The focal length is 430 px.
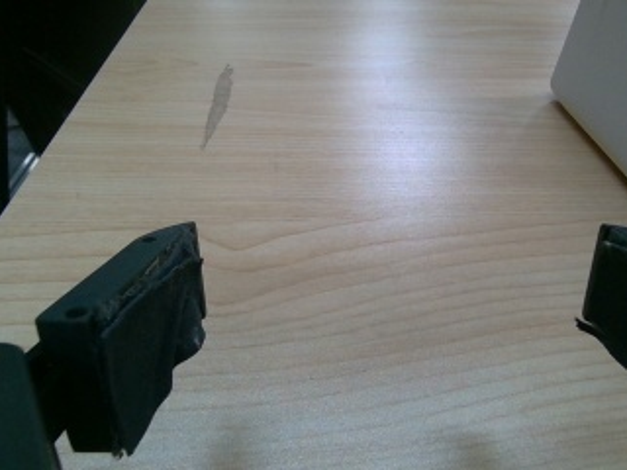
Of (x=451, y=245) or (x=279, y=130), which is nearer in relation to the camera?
(x=451, y=245)

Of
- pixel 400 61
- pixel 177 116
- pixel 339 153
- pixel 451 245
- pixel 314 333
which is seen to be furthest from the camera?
pixel 400 61

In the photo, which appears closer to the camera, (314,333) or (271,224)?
(314,333)

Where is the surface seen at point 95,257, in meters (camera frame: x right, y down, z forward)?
(-0.079, 0.008, 0.163)

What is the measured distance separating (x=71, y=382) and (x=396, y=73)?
26.1 cm

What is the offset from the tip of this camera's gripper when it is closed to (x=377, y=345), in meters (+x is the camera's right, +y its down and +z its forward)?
(0.001, 0.028, 0.023)

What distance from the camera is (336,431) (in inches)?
4.59

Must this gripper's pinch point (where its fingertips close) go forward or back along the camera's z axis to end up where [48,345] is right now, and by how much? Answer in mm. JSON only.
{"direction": "back", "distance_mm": 49}

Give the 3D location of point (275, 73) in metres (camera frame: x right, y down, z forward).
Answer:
(-0.024, -0.102, 0.272)

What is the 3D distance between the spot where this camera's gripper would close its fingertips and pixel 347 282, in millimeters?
43

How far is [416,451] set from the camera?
0.369 ft

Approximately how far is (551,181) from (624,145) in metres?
0.04

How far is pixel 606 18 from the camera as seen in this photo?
7.81 inches

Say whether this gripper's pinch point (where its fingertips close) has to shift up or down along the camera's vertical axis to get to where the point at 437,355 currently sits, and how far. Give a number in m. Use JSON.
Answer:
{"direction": "down", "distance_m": 0.031}

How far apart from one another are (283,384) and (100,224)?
0.331ft

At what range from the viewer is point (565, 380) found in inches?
4.94

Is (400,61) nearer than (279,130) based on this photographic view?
No

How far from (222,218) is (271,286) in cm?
4.2

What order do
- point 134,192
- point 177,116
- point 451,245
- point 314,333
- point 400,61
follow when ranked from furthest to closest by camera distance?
1. point 400,61
2. point 177,116
3. point 134,192
4. point 451,245
5. point 314,333

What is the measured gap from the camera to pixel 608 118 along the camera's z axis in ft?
0.66

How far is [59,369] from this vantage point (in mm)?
64

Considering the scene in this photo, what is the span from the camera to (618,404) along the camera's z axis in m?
0.12

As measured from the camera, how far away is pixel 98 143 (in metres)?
0.21

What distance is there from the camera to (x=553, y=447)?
0.367 ft

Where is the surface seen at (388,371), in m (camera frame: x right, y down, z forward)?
(0.023, 0.042, 0.129)

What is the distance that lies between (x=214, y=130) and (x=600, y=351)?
19.5cm

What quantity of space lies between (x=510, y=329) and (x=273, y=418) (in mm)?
82
